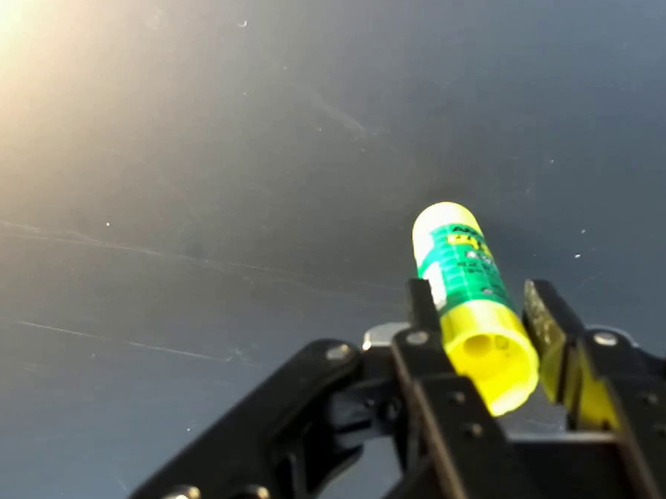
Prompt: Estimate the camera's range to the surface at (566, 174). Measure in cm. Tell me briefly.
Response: The surface at (566, 174) sits 25.1 centimetres from the camera.

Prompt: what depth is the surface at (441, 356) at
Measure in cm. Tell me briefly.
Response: Seen from the camera, the surface at (441, 356) lies at a depth of 11.9 centimetres.

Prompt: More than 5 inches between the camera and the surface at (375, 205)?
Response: yes

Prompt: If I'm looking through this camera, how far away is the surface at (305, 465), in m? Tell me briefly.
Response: From where the picture was taken, the surface at (305, 465) is about 0.108 metres away.

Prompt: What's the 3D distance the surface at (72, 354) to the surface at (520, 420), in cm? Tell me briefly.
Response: The distance from the surface at (72, 354) to the surface at (520, 420) is 25.6 centimetres.

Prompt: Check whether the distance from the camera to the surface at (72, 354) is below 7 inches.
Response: no

